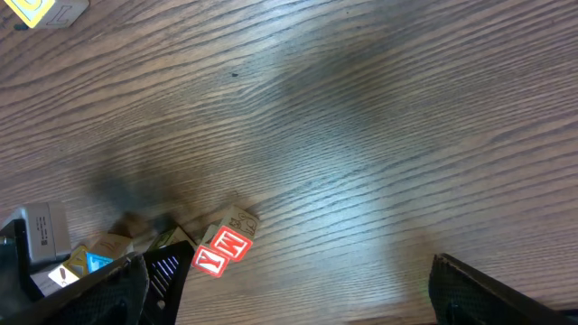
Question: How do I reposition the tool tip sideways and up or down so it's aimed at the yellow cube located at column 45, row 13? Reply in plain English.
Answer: Aiming the tool tip at the yellow cube located at column 45, row 13 without moving forward requires 6 inches left and 3 inches up.

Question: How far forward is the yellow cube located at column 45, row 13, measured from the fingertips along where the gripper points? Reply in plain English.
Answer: To be level with the yellow cube located at column 45, row 13, the gripper must still advance 5 inches.

